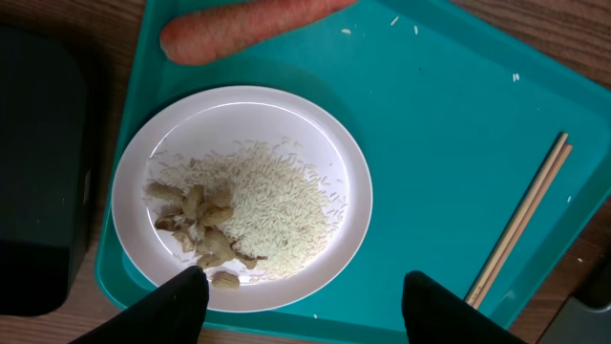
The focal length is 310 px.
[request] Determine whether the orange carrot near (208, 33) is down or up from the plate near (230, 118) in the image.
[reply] Up
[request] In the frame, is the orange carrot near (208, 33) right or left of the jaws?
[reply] Left
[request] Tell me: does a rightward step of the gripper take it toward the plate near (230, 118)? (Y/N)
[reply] N
